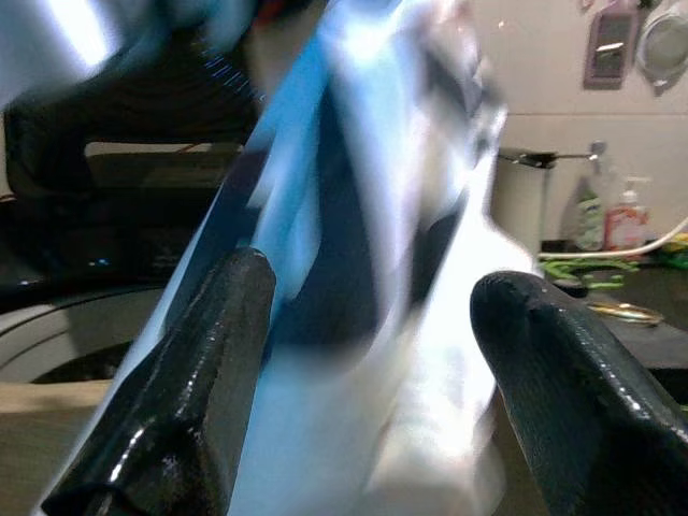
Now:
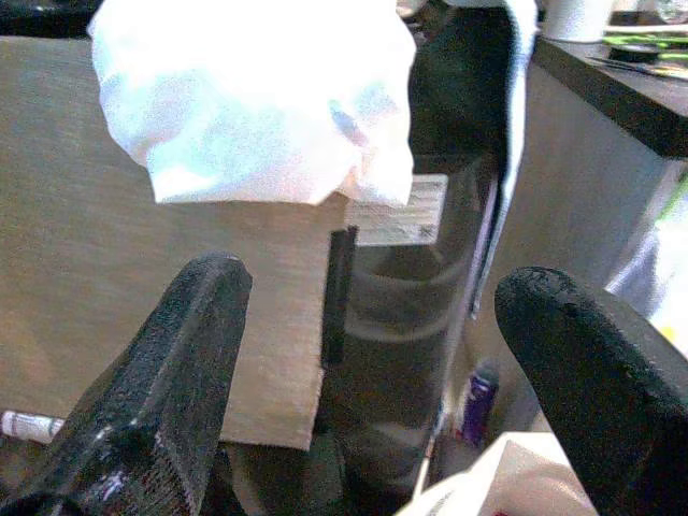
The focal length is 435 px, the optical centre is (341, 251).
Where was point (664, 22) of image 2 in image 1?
[584, 250]
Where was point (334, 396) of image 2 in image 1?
out of view
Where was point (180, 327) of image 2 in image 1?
on the gripper
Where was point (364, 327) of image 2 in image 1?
out of view
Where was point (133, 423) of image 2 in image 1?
on the gripper
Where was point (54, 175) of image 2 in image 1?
out of view
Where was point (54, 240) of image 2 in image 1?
out of view
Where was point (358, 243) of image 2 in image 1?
out of view
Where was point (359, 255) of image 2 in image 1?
out of view
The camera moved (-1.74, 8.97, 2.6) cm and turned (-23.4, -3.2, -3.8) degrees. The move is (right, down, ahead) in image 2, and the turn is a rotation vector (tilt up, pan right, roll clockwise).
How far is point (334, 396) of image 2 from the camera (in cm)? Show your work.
Match in image 1: out of view, so can't triangulate
Estimated depth ≈ 40.4 cm
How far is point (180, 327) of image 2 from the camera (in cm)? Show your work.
Match in image 1: it moves with the camera, so can't triangulate
Estimated depth ≈ 6.9 cm
